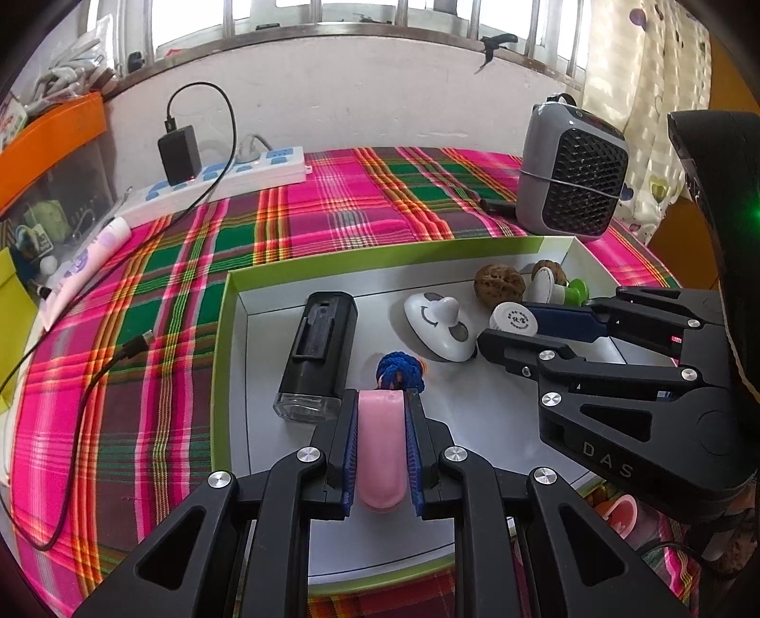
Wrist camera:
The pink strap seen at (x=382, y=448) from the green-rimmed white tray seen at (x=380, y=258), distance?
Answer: 9.8 centimetres
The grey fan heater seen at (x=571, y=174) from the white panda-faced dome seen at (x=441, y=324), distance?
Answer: 18.6 centimetres
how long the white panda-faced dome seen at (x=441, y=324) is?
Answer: 4.0 centimetres
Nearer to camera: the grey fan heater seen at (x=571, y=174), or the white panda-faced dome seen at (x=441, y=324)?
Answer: The white panda-faced dome
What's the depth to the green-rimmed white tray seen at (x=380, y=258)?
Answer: 15.6 centimetres
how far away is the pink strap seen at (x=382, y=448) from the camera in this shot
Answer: 9.9 centimetres
